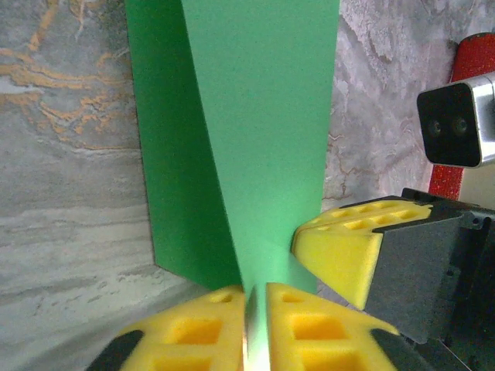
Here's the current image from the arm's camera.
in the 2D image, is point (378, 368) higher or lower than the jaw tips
In the 2D image, point (378, 368) appears lower than the jaw tips.

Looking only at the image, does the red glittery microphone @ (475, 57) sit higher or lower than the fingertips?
The red glittery microphone @ (475, 57) is higher in the image.

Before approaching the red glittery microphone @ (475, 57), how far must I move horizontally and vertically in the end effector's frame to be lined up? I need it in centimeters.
You'd move 21 cm to the right and 6 cm up.

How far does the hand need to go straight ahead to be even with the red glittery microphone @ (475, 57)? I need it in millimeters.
Estimated 248 mm.

